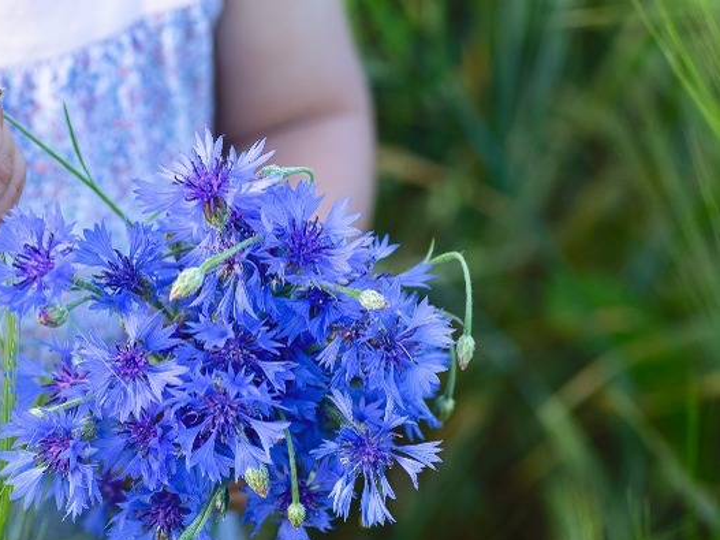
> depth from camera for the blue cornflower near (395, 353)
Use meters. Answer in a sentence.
I'd estimate 0.591 m.
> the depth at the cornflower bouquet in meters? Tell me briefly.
Around 0.574 m.
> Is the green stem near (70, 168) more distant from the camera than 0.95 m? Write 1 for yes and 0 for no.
0
